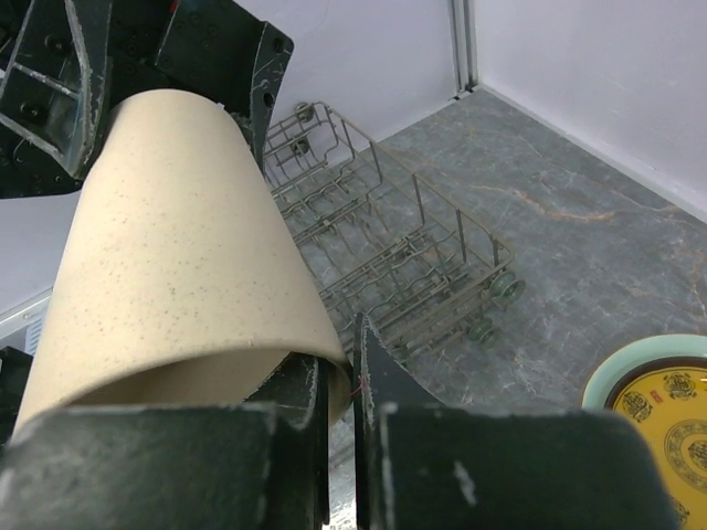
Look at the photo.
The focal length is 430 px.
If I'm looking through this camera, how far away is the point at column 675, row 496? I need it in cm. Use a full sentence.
The point at column 675, row 496 appears at a camera distance of 31.7 cm.

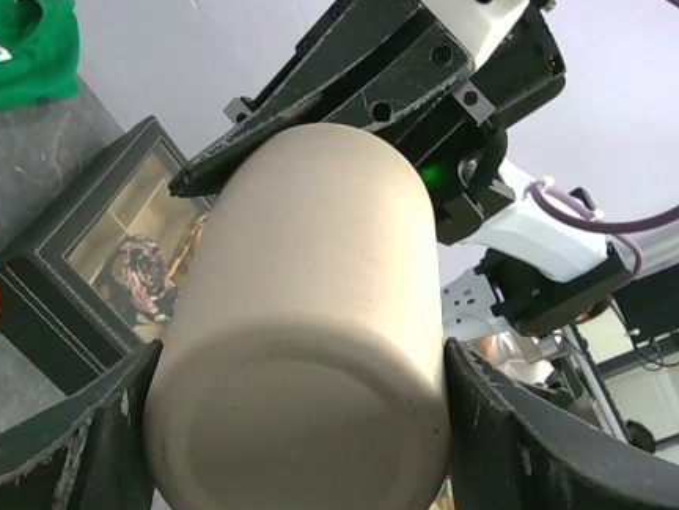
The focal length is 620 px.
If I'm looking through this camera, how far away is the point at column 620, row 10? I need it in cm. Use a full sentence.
The point at column 620, row 10 appears at a camera distance of 75.8 cm.

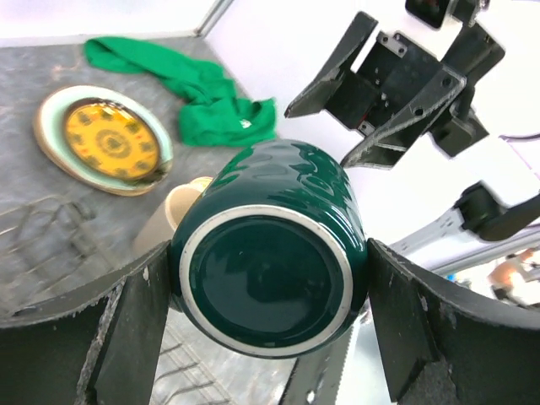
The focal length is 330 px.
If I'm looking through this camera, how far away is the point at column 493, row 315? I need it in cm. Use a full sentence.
The point at column 493, row 315 appears at a camera distance of 6.3 cm.

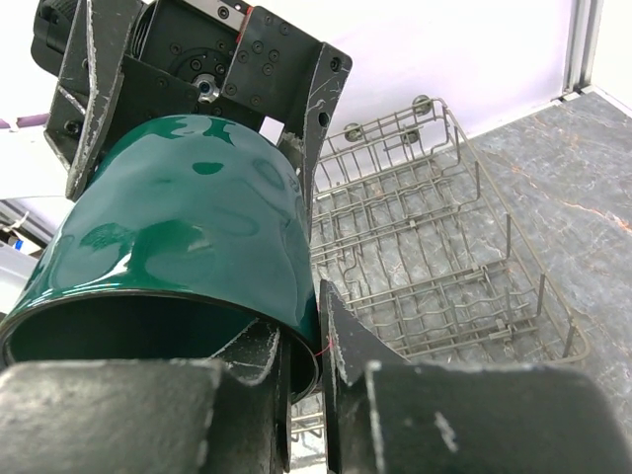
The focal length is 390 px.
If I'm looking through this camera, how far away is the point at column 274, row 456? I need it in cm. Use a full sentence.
The point at column 274, row 456 appears at a camera distance of 6.4 cm.

